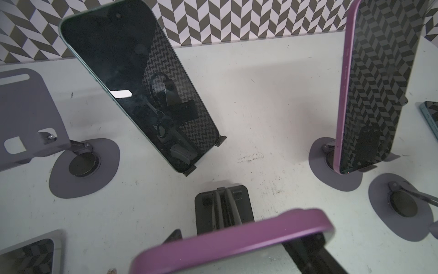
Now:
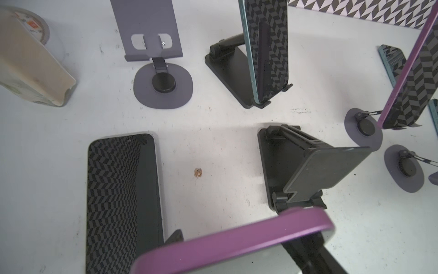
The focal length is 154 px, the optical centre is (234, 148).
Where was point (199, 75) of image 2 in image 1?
[128, 144]
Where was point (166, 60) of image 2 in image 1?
[94, 135]
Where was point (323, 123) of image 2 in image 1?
[280, 167]
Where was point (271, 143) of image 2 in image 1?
[208, 214]
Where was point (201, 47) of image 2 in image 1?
hidden
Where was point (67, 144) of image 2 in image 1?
out of view
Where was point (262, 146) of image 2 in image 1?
[196, 219]
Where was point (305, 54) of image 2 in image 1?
[256, 88]
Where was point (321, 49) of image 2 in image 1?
[275, 78]
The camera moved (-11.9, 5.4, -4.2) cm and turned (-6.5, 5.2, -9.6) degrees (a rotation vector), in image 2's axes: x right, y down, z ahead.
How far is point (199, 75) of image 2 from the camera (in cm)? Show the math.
Same point in image 1: (128, 144)
Lens distortion: small
Without the rotation = (128, 144) rotated by (6.5, -5.2, 9.6) degrees = (108, 105)
Parallax in x = 108 − 199 = -91 px
Pixels from centre = 108 − 234 = -126 px
Depth = (focal length × move right − pixels from centre × move ahead) ÷ parallax = (154 × (-11.9) − (-126) × (-4.2)) ÷ (-91) = (-1832.6 − 529.2) ÷ (-91) = -2361.8 ÷ (-91) = 26.0 cm
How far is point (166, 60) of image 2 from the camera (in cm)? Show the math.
Same point in image 1: (94, 135)
Lens distortion: small, but non-square pixels can throw off triangulation
Depth by eye ≈ 25.5 cm
